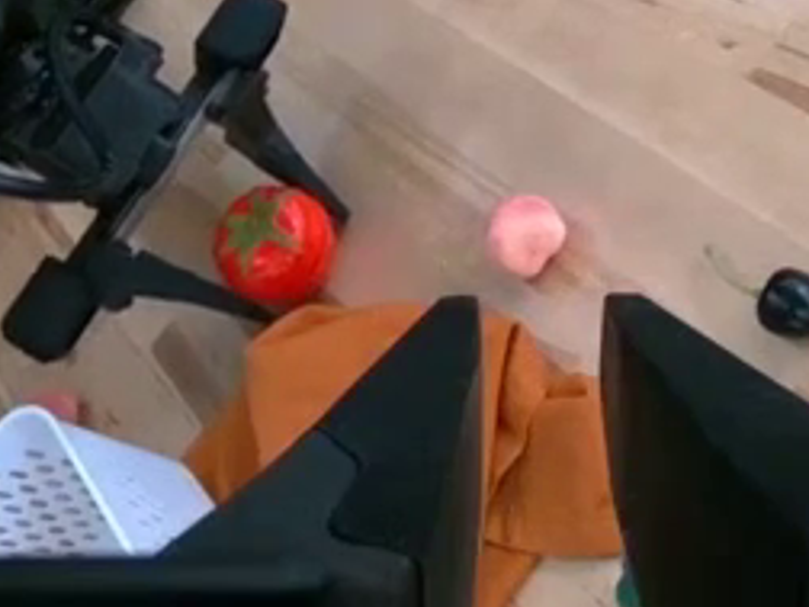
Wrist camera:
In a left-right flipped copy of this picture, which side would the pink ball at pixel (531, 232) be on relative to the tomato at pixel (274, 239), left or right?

left

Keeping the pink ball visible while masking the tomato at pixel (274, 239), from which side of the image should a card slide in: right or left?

left

